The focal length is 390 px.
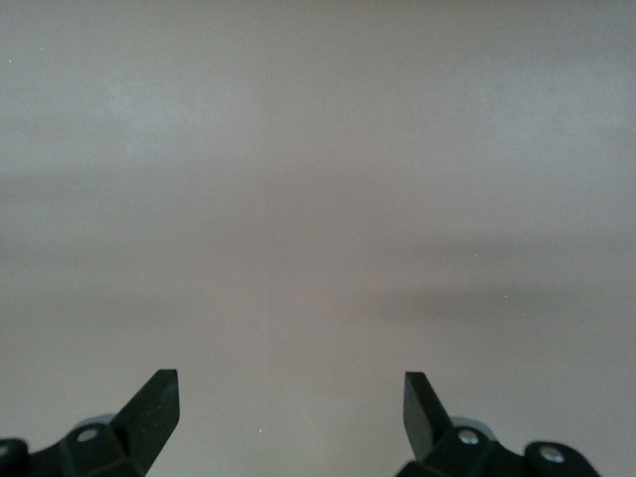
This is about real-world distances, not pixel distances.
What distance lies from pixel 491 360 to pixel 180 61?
2.008 ft

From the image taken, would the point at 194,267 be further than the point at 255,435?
No

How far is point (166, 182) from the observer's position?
1.736 ft

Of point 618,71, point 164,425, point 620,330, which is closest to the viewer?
point 164,425

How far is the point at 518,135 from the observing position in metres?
0.516

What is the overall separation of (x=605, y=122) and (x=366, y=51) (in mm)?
337

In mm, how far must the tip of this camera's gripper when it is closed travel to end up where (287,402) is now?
473

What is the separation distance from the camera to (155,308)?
0.565 meters

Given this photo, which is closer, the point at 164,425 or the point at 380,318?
the point at 164,425

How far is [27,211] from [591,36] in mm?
797

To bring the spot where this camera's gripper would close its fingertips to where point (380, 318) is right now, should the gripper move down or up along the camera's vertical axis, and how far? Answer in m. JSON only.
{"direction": "down", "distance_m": 0.056}

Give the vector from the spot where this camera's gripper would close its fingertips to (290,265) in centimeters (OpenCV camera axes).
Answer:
(-3.2, -2.3, 38.8)

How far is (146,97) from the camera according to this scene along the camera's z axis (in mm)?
508

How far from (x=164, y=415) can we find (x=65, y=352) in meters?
0.562

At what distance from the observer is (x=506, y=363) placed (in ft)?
1.902

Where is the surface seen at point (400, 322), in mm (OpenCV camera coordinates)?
(119, 122, 568)

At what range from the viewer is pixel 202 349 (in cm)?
57.7

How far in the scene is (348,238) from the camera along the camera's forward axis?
544 millimetres

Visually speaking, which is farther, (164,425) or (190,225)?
(190,225)

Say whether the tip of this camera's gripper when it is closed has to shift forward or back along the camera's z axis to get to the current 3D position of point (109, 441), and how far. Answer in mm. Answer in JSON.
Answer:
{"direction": "back", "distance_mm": 57}

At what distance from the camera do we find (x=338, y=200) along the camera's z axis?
0.533m

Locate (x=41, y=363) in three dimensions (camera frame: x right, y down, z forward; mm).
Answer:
(-427, 188, 582)

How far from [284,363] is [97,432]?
19.39 inches

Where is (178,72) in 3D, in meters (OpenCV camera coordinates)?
(-0.187, -0.221, 0.501)

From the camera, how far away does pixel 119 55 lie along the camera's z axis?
1.633 ft

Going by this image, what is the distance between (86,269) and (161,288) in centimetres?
11.1

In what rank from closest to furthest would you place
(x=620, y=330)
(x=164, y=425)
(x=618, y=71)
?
(x=164, y=425) → (x=618, y=71) → (x=620, y=330)
